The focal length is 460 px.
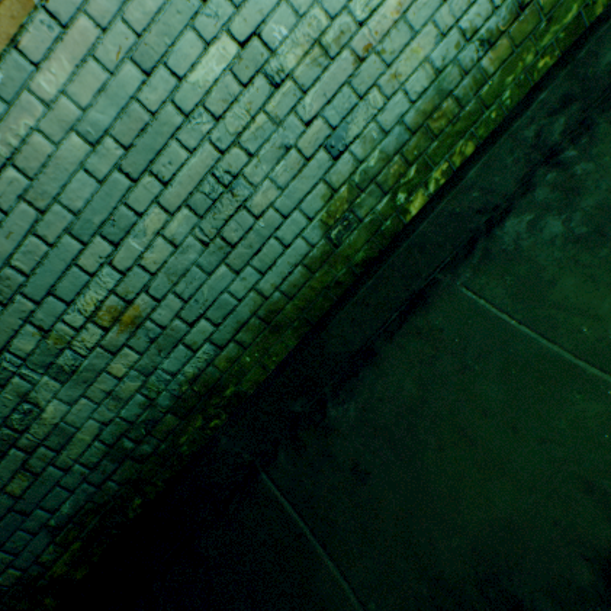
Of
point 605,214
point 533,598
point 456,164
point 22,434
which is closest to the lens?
point 533,598

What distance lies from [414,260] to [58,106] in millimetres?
1567

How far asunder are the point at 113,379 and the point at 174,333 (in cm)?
35

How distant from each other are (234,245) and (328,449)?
101 centimetres

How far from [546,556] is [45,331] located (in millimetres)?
2019

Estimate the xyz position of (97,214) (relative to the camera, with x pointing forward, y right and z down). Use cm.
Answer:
(179, -81, -35)

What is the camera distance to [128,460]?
213 cm

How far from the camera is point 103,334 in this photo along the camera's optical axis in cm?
192

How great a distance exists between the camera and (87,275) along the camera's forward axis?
1831mm

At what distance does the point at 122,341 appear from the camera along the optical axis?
1958 mm

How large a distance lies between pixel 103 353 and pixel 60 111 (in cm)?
94

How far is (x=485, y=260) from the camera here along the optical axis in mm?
2193

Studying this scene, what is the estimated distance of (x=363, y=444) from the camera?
6.77ft

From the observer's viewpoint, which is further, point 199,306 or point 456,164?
point 456,164

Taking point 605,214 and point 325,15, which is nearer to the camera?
point 325,15

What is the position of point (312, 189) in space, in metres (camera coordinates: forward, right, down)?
(2.09, 0.02, -0.48)

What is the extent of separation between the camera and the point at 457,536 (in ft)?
5.59

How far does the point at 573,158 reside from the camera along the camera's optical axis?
2.23 m

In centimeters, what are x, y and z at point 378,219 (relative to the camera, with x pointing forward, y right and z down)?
(224, 32, -37)

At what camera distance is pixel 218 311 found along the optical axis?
2.08 m

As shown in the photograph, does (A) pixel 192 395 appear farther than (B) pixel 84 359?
Yes

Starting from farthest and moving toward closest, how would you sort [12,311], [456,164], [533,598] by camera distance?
[456,164] → [12,311] → [533,598]

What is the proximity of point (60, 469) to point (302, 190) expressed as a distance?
5.57 feet
